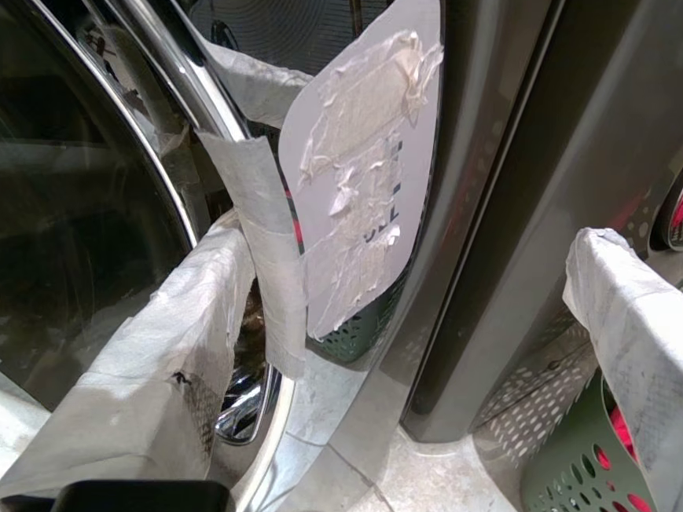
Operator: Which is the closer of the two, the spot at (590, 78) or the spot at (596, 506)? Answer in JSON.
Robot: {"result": "spot at (590, 78)"}
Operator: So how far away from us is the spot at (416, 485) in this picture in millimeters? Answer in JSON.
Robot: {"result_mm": 621}
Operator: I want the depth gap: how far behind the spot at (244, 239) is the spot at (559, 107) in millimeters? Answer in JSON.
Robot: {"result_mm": 91}
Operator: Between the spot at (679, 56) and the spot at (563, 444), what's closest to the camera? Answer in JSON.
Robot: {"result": "spot at (679, 56)"}
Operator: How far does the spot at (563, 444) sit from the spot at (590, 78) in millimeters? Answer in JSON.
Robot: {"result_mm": 338}
